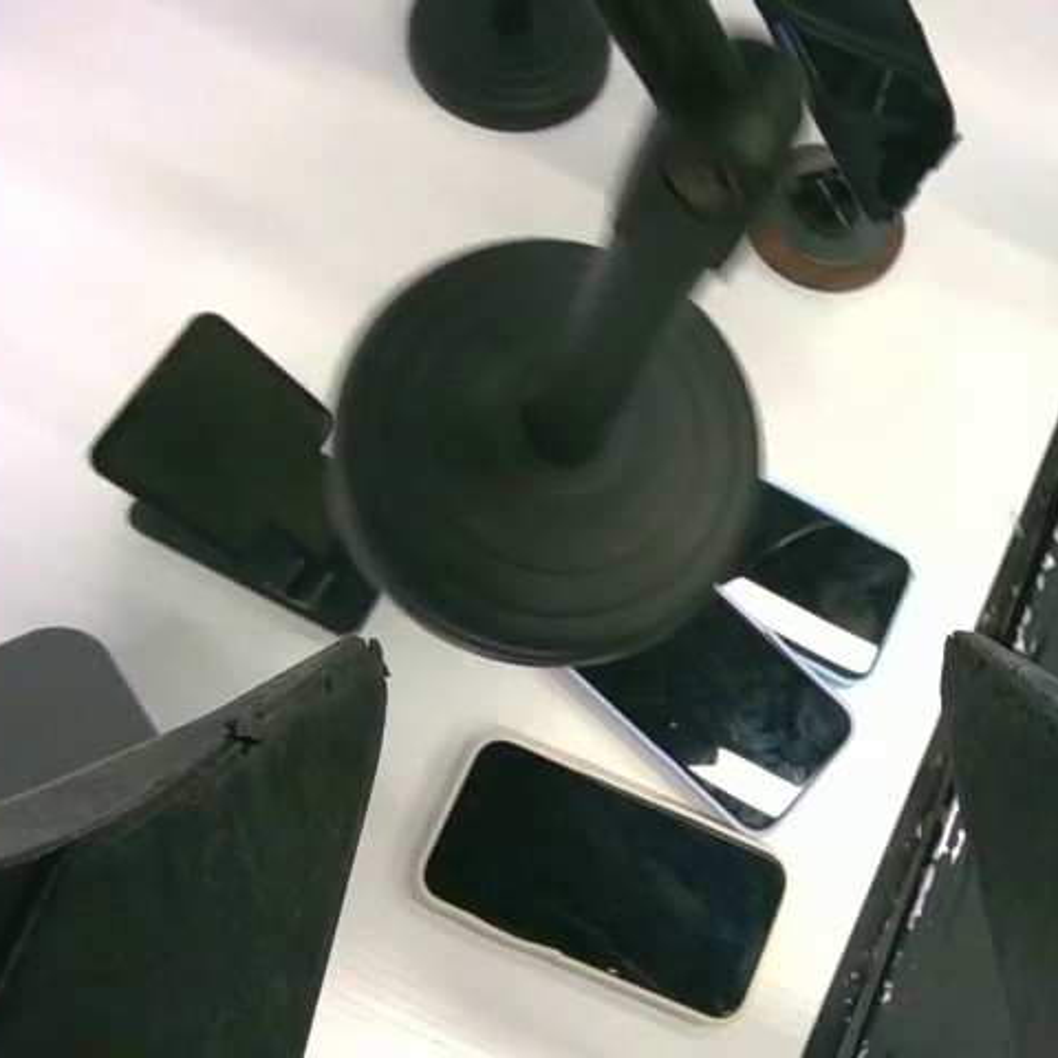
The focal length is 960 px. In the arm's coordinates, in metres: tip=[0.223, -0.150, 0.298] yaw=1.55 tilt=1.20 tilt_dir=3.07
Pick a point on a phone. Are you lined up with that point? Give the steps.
Phone: pixel (576, 869)
Spot straight below the gripper: (582, 772)
Gap right in the picture: about -0.002 m
Gap up in the picture: about -0.039 m
Picture right, in the arm's axes = (cos(yaw), sin(yaw)) = (cos(1.55), sin(1.55)) = (0.021, 1.000)
Picture up, in the arm's axes = (-sin(yaw), cos(yaw)) = (-1.000, 0.021)
Move = gap right * picture right + gap up * picture up = -0.002 * (0.021, 1.000) + (-0.039) * (-1.000, 0.021) = (0.039, -0.003) m
New position = tip + move = (0.223, -0.150) + (0.039, -0.003) = (0.262, -0.153) m
Length of the move = sqrt(0.039^2 + (-0.003)^2) = 0.039 m
Lined up (within 0.02 m)? 0.039 >= 0.02, so no
